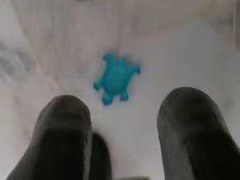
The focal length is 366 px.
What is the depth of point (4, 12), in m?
0.651
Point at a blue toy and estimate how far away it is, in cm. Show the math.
Position in the image: (117, 76)
Edge pixels: (106, 106), (124, 57)
Size in pixels = sqrt((124 - 106)^2 + (106 - 57)^2) = 52 px
Actual size: about 9.4 cm
Depth = focal length * actual size / size in pixels = 366 * 9.4 / 52 = 66.2 cm
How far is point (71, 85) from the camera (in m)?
0.645
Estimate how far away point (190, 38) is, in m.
0.664
